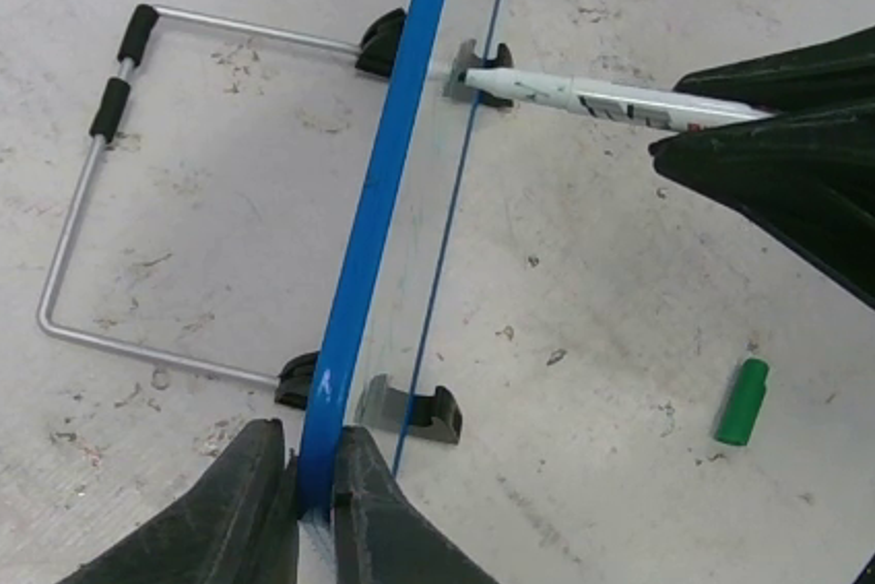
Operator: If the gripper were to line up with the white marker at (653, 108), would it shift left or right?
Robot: Right.
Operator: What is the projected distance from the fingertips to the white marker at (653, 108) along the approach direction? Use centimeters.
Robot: Roughly 12.0 centimetres.
